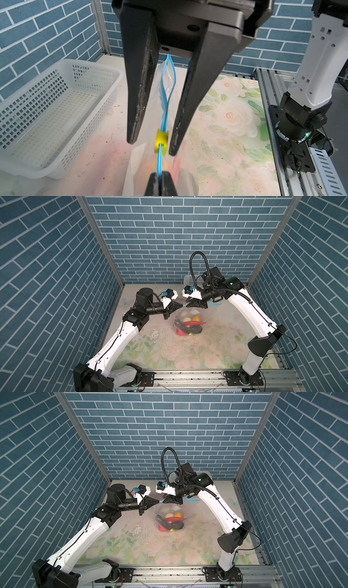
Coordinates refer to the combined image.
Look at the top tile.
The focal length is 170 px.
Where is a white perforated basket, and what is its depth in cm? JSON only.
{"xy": [40, 120], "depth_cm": 54.3}
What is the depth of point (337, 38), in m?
0.28
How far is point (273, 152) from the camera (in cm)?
46.0
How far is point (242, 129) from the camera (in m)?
0.51
